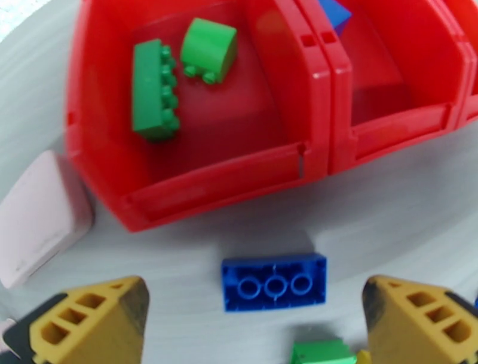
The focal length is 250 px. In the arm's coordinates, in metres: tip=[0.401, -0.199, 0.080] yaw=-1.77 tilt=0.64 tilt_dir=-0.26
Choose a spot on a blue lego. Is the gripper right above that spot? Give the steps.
Blue lego: at (282, 282)
Going straight down, the gripper lands at: (250, 269)
Error right in the image: about 0.019 m
Error up in the image: about -0.008 m
Image right, in the arm's axes = (cos(yaw), sin(yaw)) = (cos(-1.77), sin(-1.77)) = (-0.198, -0.980)
Image up, in the arm's axes = (-sin(yaw), cos(yaw)) = (0.980, -0.198)
Move = error right * image right + error up * image up = 0.019 * (-0.198, -0.980) + (-0.008) * (0.980, -0.198) = (-0.012, -0.017) m
Target = tip + move = (0.401, -0.199) + (-0.012, -0.017) = (0.389, -0.216) m
Length of the move = sqrt((-0.012)^2 + (-0.017)^2) = 0.021 m
Lined up (within 0.02 m)? 0.021 >= 0.02, so no
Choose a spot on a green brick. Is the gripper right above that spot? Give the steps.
Green brick: at (155, 100)
Going straight down, the gripper lands at: (250, 269)
Error right in the image: about -0.057 m
Error up in the image: about 0.098 m
Image right, in the arm's axes = (cos(yaw), sin(yaw)) = (cos(-1.77), sin(-1.77)) = (-0.198, -0.980)
Image up, in the arm's axes = (-sin(yaw), cos(yaw)) = (0.980, -0.198)
Move = error right * image right + error up * image up = -0.057 * (-0.198, -0.980) + 0.098 * (0.980, -0.198) = (0.107, 0.036) m
Target = tip + move = (0.401, -0.199) + (0.107, 0.036) = (0.508, -0.163) m
Length of the move = sqrt(0.107^2 + 0.036^2) = 0.113 m
Lined up (within 0.02 m)? 0.113 >= 0.02, so no
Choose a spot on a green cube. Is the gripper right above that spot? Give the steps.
Green cube: at (210, 44)
Going straight down, the gripper lands at: (250, 269)
Error right in the image: about -0.027 m
Error up in the image: about 0.139 m
Image right, in the arm's axes = (cos(yaw), sin(yaw)) = (cos(-1.77), sin(-1.77)) = (-0.198, -0.980)
Image up, in the arm's axes = (-sin(yaw), cos(yaw)) = (0.980, -0.198)
Move = error right * image right + error up * image up = -0.027 * (-0.198, -0.980) + 0.139 * (0.980, -0.198) = (0.142, -0.001) m
Target = tip + move = (0.401, -0.199) + (0.142, -0.001) = (0.543, -0.200) m
Length of the move = sqrt(0.142^2 + (-0.001)^2) = 0.142 m
Lined up (within 0.02 m)? 0.142 >= 0.02, so no
